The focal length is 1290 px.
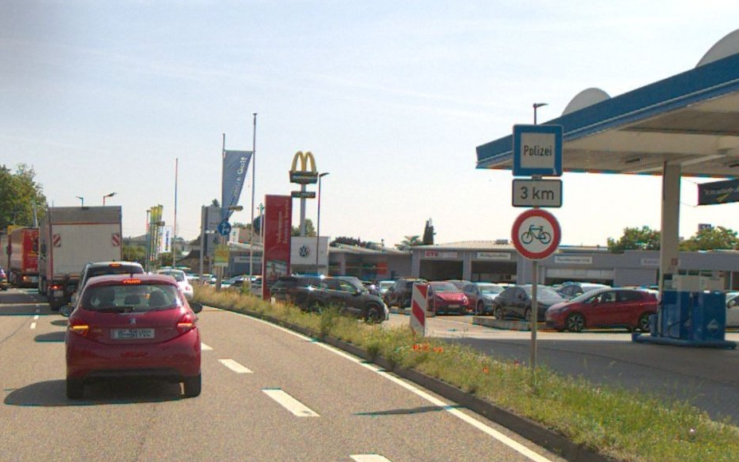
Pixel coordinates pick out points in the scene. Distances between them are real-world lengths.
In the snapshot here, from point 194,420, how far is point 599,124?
20.3 metres

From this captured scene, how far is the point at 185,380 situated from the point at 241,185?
46.7 m

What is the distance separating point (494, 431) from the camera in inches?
480

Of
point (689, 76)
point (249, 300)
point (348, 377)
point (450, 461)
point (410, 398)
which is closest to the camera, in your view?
point (450, 461)

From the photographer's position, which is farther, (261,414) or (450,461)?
(261,414)

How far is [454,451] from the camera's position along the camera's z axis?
1099 centimetres

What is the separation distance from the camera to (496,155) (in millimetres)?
39844

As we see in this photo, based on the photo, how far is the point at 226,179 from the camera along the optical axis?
62.5m

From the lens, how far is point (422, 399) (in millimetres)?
15172

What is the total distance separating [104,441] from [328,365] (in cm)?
974

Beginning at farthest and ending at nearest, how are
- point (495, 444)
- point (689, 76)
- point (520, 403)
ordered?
1. point (689, 76)
2. point (520, 403)
3. point (495, 444)

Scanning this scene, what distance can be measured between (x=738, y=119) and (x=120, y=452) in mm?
21780

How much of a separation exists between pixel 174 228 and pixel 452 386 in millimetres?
62845

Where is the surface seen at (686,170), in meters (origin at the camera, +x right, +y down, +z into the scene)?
(10.06, -1.82, 42.59)

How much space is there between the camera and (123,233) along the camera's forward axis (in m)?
45.5

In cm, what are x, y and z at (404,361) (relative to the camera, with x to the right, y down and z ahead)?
(51, 185, 1944)

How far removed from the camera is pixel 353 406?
14472mm

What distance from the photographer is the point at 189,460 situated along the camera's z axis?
10298 mm

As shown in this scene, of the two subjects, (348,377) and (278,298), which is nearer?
(348,377)

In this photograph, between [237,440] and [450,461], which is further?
[237,440]

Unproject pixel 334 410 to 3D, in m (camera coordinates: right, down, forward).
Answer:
(-0.39, 1.88, 14.12)

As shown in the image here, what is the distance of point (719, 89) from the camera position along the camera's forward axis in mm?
25362

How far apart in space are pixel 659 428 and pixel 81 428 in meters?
5.42
